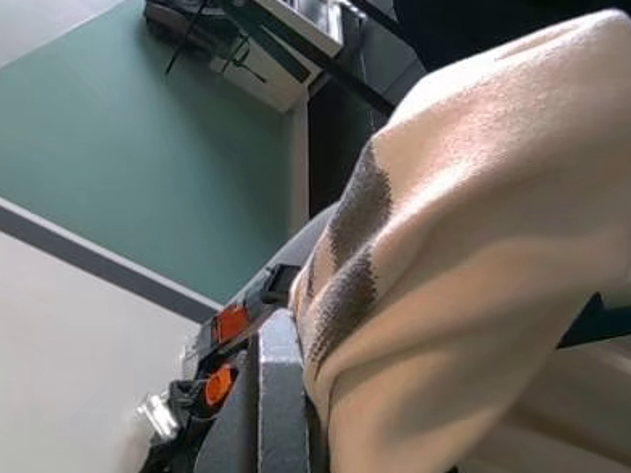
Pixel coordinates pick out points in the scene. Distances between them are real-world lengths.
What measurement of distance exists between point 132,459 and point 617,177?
1.246 metres

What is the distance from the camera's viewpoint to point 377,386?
2.64 inches

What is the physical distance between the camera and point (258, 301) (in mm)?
1228

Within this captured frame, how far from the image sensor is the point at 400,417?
6.5cm

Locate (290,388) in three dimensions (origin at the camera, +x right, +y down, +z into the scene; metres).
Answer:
(-0.003, 0.018, 0.078)

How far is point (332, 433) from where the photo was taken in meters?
0.069

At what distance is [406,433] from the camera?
0.065m

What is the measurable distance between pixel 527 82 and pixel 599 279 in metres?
0.022

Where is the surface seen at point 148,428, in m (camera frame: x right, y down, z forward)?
(-0.324, 0.373, 1.232)

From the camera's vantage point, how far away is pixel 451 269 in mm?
68

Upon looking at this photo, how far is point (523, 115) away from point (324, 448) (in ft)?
0.134

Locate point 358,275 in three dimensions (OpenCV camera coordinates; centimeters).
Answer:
(0.4, 0.4, 7.2)

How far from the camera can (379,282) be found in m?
0.071

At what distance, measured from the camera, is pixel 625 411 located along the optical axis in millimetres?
111

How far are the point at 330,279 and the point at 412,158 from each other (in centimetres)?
1.7

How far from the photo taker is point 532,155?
0.216 feet

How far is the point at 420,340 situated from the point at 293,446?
18mm

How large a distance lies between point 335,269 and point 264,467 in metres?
0.024
